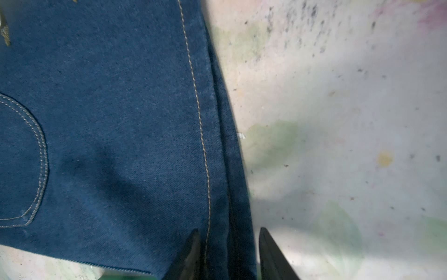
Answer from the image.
In camera coordinates, the denim skirt located at (116, 169) has a depth of 11.7 cm.
The off-center distance of the denim skirt located at (116, 169) from the gripper centerline is 8.2 cm to the left.
To line the gripper up with the denim skirt located at (116, 169) in its own frame, it must move 2.0 cm up.
